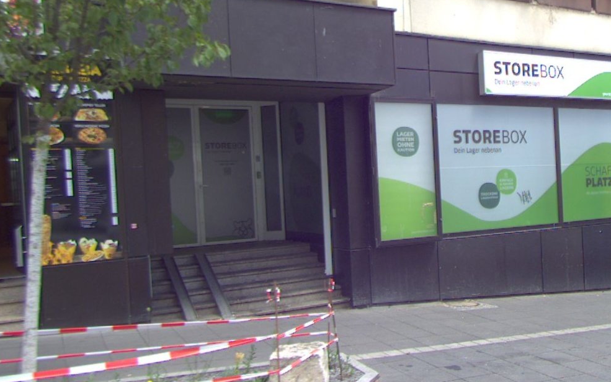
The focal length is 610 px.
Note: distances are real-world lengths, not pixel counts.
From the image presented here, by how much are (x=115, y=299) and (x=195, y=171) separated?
3.89m

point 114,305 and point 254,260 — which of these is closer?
point 114,305

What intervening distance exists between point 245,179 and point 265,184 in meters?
0.37

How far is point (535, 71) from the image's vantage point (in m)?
10.3

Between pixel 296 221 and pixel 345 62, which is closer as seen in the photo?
pixel 345 62

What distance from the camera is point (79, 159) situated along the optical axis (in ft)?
25.5

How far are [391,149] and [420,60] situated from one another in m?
1.49

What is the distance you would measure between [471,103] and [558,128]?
2041mm

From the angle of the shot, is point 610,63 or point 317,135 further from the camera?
point 610,63

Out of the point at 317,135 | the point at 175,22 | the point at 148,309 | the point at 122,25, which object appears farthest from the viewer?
the point at 317,135

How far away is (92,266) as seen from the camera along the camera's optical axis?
7.81 m

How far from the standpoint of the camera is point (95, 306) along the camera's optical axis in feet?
25.5

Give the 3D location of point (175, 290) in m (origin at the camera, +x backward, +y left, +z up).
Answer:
(-8.78, 1.75, -1.32)

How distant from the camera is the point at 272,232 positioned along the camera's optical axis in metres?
11.8

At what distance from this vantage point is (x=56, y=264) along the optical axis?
7.66m

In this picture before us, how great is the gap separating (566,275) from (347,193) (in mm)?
4691

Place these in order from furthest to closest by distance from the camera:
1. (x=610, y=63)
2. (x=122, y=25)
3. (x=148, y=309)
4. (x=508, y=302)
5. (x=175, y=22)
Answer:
1. (x=610, y=63)
2. (x=508, y=302)
3. (x=148, y=309)
4. (x=175, y=22)
5. (x=122, y=25)

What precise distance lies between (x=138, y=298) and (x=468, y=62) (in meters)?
6.19

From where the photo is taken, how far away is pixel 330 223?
31.7 feet

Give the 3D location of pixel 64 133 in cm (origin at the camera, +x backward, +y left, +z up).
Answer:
(-771, 278, 64)

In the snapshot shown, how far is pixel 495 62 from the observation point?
32.8 ft

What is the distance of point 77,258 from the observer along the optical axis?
7.82m

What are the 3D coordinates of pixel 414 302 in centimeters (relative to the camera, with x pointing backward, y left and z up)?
(-907, -165, -163)
